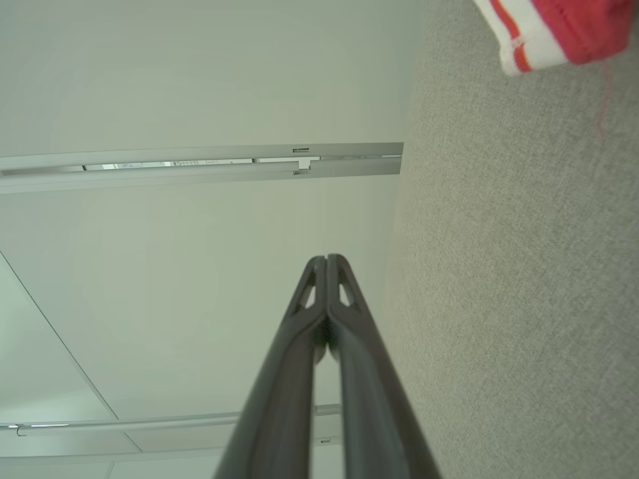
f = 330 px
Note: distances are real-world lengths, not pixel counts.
Q: How far is point 385,177 located from point 556,239?
A: 503 millimeters
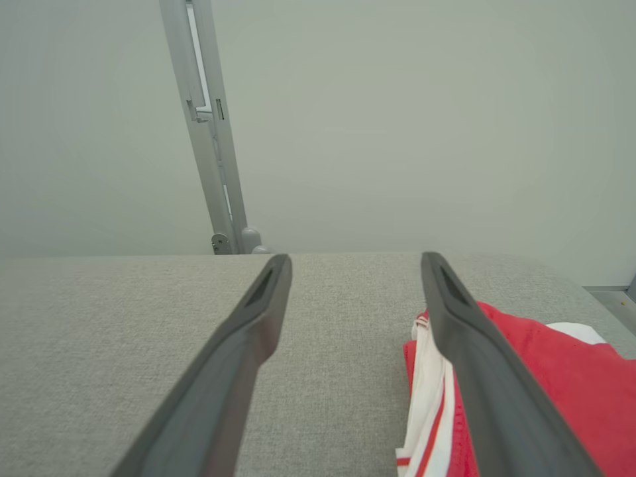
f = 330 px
Q: How far is point 300,142 located from point 368,172?
A: 118 millimeters
